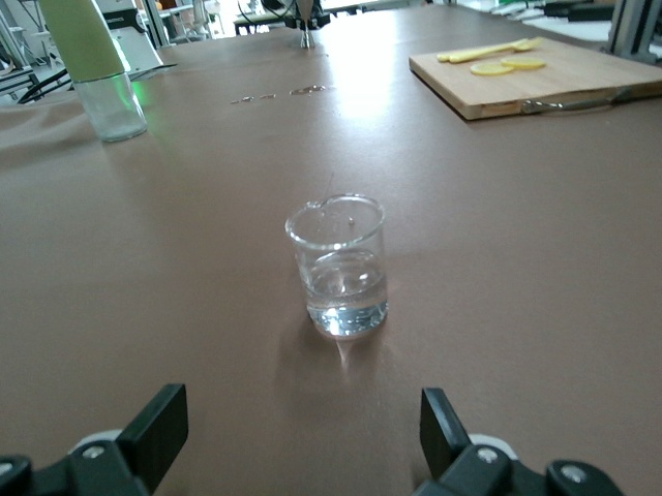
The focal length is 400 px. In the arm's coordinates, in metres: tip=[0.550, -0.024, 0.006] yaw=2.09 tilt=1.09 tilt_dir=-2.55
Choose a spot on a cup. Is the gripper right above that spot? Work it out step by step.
Cup: at (336, 233)
Going straight down, the gripper lands at: (313, 417)
Gap right in the picture ~ 0.018 m
Gap up in the picture ~ 0.074 m
Picture right, in the arm's axes = (cos(yaw), sin(yaw)) = (cos(2.09), sin(2.09)) = (-0.496, 0.868)
Picture up, in the arm's axes = (-sin(yaw), cos(yaw)) = (-0.868, -0.496)
Move = gap right * picture right + gap up * picture up = 0.018 * (-0.496, 0.868) + 0.074 * (-0.868, -0.496) = (-0.073, -0.021) m
Goal = tip + move = (0.550, -0.024) + (-0.073, -0.021) = (0.477, -0.045) m
Length of the move = sqrt((-0.073)**2 + (-0.021)**2) = 0.076 m
Lined up (within 0.02 m)? 0.076 >= 0.02, so no
